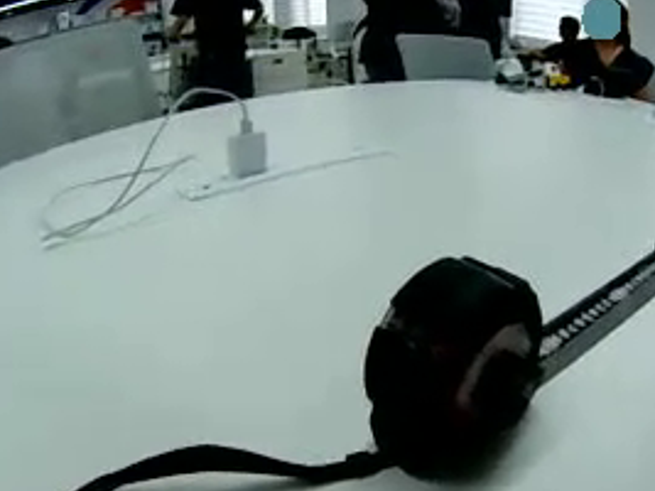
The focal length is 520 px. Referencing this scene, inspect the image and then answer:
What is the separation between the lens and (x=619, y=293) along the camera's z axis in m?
0.336

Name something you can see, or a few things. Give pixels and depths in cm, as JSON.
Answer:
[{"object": "tape measure", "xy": [452, 357], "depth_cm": 18.5}]

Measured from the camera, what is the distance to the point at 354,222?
1.619 ft

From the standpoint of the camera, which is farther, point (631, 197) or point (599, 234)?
point (631, 197)

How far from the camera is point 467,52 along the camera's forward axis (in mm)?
1657

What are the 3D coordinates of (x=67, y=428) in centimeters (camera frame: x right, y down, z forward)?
(-14.8, 9.4, 25.3)

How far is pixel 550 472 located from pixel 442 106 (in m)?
0.993

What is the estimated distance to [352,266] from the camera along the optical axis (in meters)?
0.408

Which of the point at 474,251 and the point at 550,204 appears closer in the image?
the point at 474,251

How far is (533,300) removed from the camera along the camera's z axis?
0.207m

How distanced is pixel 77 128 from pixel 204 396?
1032 mm

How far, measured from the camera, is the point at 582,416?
0.249 m

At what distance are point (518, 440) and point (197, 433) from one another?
0.165 meters

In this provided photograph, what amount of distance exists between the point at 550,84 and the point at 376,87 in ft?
2.090

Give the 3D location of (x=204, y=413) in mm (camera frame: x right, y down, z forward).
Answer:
(-67, 87, 262)

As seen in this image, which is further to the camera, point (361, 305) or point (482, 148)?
point (482, 148)

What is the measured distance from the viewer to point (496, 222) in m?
0.494

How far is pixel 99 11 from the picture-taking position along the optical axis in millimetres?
5854
